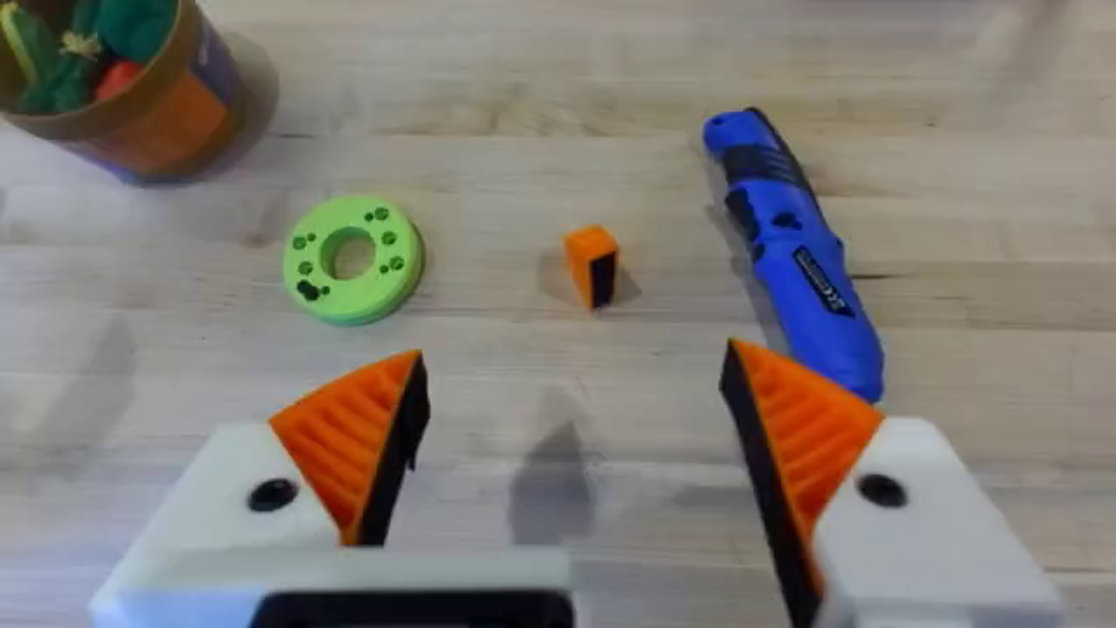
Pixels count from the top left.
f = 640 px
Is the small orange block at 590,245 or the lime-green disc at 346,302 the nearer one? small orange block
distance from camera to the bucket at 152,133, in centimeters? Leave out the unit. 40.6
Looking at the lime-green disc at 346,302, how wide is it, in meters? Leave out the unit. 0.091
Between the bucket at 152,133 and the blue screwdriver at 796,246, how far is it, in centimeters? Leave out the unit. 41.0
